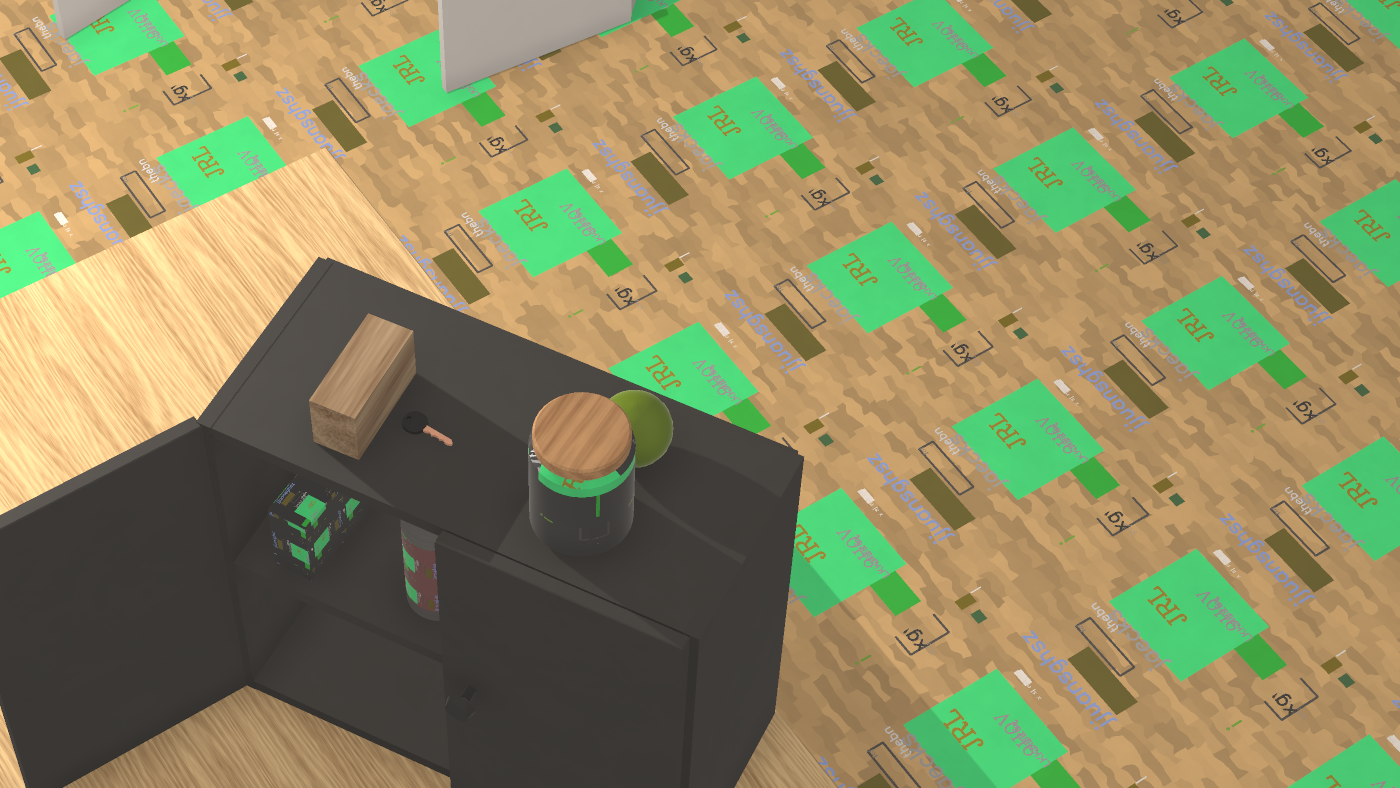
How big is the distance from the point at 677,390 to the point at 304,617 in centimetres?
110.5

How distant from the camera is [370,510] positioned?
267.0 centimetres

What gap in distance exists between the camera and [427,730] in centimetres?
277.3

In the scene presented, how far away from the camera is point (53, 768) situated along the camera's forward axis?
2700 mm

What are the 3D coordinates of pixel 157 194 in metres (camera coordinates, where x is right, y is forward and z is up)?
(-0.769, 4.037, 0.283)

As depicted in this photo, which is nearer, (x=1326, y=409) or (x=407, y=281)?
(x=407, y=281)

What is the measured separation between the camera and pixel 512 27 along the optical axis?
162.99 inches

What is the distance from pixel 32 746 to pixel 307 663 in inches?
11.46

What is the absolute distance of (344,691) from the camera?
9.172 feet

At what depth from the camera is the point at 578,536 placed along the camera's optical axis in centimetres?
236.4

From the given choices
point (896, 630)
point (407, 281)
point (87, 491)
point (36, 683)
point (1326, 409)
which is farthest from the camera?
point (1326, 409)

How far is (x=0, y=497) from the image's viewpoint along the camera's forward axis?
2935 mm

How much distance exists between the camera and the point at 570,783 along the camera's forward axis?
8.587 feet

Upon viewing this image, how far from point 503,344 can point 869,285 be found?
1519 mm

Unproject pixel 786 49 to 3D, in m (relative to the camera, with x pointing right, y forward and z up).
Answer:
(0.129, 4.252, 0.515)

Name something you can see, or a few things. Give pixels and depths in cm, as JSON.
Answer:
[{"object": "block", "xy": [363, 386], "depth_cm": 241.9}]

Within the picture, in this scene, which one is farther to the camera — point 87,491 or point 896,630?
point 896,630

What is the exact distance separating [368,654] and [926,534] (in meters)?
1.111
